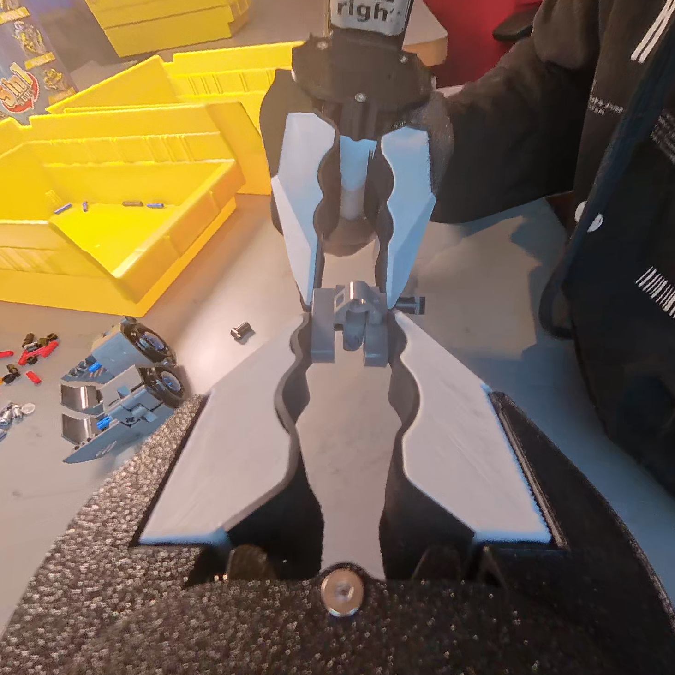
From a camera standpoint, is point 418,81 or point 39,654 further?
point 418,81

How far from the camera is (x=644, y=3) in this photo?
0.616ft

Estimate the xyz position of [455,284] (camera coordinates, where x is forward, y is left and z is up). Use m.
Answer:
(0.302, -0.099, 0.042)

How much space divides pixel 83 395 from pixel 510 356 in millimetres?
294

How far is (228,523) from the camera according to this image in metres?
0.064

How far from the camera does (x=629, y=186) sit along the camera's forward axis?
184mm

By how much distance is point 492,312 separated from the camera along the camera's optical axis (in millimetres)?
274

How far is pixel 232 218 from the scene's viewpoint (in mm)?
441

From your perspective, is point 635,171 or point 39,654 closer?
point 39,654

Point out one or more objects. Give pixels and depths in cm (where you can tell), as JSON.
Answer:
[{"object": "loose black pin", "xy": [241, 330], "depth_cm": 30.0}, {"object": "grey wheeled sub-assembly", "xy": [122, 388], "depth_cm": 22.6}, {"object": "small grey brick assembly", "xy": [324, 335], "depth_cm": 13.4}, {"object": "short black pin", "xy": [412, 303]}]

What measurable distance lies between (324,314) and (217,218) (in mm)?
331

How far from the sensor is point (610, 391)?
0.191 m

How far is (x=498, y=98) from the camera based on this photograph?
31.5cm

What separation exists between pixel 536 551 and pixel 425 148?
0.181 metres

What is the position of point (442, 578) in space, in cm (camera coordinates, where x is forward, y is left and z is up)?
(5.4, -1.6, -3.7)

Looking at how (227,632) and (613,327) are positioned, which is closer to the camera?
(227,632)

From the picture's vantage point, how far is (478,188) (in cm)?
34.2

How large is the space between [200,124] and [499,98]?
11.43 inches
